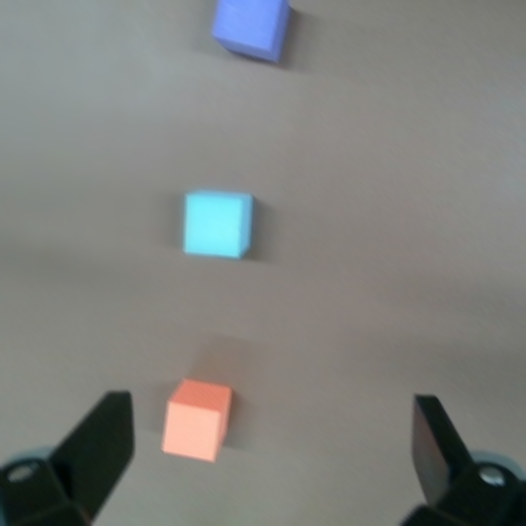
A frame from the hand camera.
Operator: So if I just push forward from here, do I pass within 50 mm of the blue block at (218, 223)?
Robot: No
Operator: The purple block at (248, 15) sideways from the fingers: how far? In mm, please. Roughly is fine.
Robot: left 44
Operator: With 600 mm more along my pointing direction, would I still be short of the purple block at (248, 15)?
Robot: No
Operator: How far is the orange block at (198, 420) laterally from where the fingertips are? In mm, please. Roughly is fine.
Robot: left 109
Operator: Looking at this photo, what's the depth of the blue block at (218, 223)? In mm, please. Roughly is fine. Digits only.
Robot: 487
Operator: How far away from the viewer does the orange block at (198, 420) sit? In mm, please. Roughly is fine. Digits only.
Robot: 534
